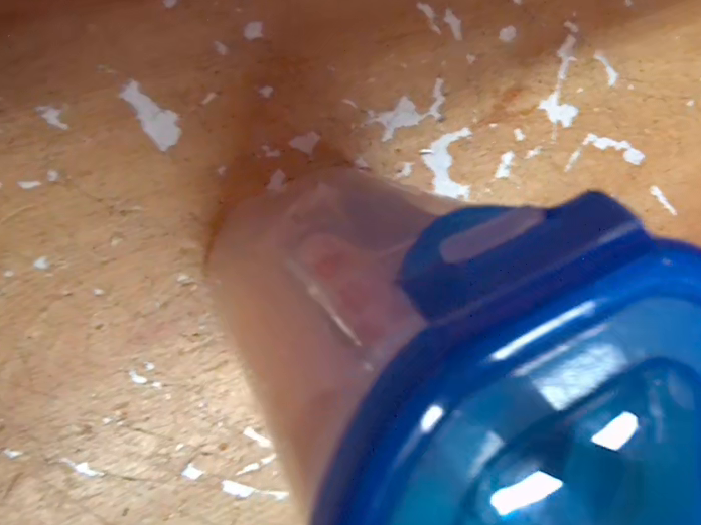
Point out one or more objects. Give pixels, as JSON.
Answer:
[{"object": "blue clip lid", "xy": [545, 504]}]

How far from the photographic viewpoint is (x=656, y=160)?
0.878ft

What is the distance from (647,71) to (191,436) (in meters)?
0.211

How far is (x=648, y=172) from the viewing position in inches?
10.53

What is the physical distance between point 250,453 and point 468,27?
15.3cm

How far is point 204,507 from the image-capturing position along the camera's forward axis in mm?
233

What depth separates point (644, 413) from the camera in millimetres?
92

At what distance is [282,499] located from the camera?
0.242m

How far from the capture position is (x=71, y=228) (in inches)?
7.94

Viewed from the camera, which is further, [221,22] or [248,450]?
[248,450]

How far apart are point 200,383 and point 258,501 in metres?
0.046

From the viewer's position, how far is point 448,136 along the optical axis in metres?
0.234

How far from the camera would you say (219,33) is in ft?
0.663

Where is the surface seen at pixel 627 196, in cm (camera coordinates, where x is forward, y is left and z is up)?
(26.6, -11.6, 2.6)

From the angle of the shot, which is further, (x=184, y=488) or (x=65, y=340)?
(x=184, y=488)

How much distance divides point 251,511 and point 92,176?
0.115 meters

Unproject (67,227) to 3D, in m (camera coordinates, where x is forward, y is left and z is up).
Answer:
(0.201, 0.077, 0.010)
